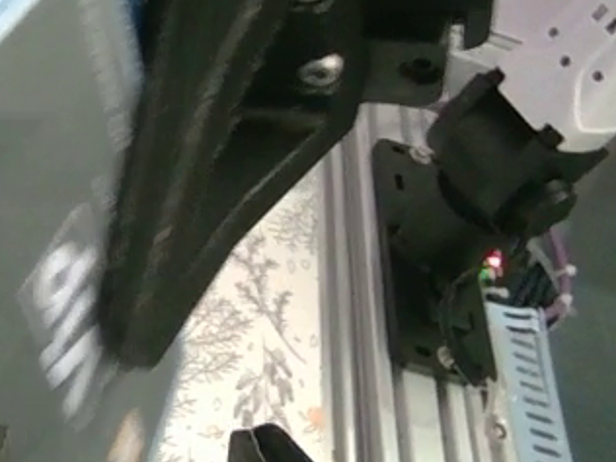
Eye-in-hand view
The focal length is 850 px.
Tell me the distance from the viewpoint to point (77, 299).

I'd estimate 10.8 centimetres.

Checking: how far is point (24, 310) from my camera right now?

9.5 centimetres.

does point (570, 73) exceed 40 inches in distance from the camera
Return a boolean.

false

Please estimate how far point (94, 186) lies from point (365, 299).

About 48.3 centimetres apart.

